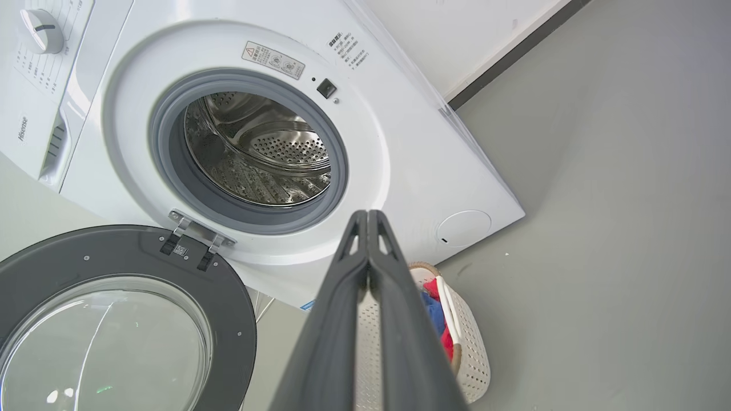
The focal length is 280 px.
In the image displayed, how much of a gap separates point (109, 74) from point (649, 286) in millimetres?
831

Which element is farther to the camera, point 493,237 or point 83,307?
point 493,237

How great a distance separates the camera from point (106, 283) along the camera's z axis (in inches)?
18.22

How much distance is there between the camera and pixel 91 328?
44.2cm

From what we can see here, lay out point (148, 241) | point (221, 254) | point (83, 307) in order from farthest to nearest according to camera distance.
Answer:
1. point (221, 254)
2. point (148, 241)
3. point (83, 307)

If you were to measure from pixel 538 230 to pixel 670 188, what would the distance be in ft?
0.69

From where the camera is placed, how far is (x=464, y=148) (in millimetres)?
464

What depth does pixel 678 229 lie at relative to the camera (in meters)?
0.40

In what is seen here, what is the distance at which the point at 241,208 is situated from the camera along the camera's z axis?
0.63 m

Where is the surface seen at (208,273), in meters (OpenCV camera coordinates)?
(-0.313, 0.141, 0.572)

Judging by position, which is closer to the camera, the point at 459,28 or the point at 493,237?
the point at 493,237

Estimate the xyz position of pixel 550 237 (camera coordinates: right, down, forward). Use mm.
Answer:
(365, 65, 543)

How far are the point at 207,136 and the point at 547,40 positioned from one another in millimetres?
1063

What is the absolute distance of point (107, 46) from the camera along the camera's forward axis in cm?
35.7

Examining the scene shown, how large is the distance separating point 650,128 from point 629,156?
0.07 m

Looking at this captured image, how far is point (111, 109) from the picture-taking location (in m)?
0.42

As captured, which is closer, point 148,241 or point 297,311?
point 148,241

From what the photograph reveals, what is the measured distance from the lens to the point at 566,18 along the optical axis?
2.738ft

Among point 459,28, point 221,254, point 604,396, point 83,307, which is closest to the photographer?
point 604,396

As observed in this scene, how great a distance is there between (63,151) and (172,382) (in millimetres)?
444

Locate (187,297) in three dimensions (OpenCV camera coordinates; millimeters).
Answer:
(-333, 176, 531)

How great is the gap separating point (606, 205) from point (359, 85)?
0.49 m

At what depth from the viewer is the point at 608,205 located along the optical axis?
1.627ft
